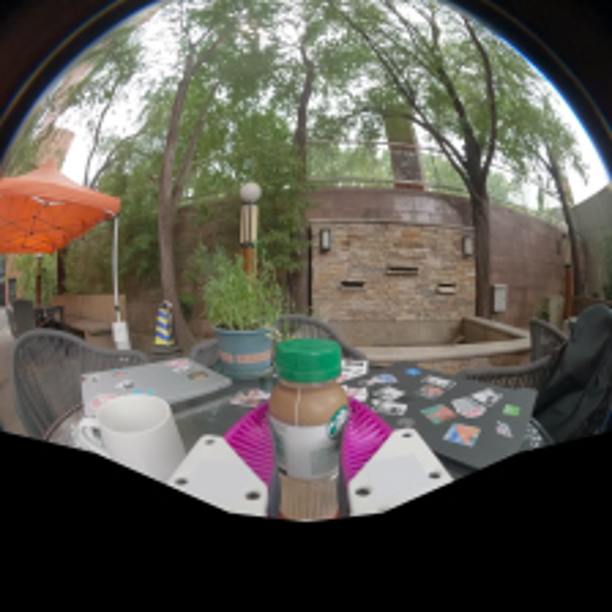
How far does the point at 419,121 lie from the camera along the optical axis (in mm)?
2772

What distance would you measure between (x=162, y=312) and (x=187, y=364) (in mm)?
2661

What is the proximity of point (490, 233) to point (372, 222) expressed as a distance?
214.6cm

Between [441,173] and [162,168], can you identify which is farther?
[441,173]

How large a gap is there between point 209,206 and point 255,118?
1588 millimetres

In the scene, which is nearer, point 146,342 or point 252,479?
point 252,479

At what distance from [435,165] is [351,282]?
8.149 feet

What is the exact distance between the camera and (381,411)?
30.1 cm

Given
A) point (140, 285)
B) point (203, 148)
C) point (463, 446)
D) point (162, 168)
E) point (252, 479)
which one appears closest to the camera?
point (252, 479)

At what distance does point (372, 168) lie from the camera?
303.9cm

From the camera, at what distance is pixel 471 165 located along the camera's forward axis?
2.546m

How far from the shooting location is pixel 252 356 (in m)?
0.475

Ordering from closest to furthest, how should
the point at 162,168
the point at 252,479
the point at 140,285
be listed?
the point at 252,479
the point at 162,168
the point at 140,285

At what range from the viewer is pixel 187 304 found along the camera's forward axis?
10.635 ft

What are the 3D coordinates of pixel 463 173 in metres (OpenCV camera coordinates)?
(2.444, -2.043, 2.666)

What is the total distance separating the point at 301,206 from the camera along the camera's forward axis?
2690mm

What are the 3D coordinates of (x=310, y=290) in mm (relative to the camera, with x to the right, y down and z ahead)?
(55, -187, 3231)

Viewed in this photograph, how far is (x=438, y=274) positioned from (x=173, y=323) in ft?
12.452

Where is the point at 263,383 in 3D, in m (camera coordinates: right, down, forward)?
(-0.085, 0.159, 0.459)

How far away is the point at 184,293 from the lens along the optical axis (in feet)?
10.612

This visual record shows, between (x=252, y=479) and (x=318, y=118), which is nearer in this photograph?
(x=252, y=479)

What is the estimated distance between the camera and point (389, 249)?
306.6 cm

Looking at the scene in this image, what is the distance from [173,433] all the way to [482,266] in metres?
3.991
